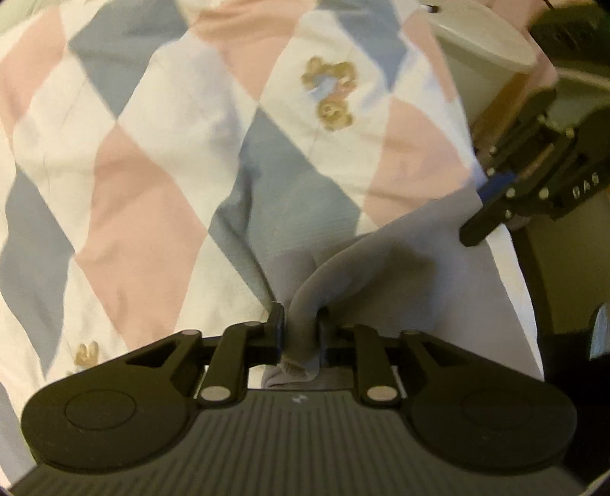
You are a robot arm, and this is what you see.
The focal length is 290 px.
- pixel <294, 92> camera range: 9.1 in
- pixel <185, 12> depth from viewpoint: 8.3 in
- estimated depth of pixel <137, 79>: 7.6 in
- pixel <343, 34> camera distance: 8.8 in
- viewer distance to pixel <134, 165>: 7.6 in
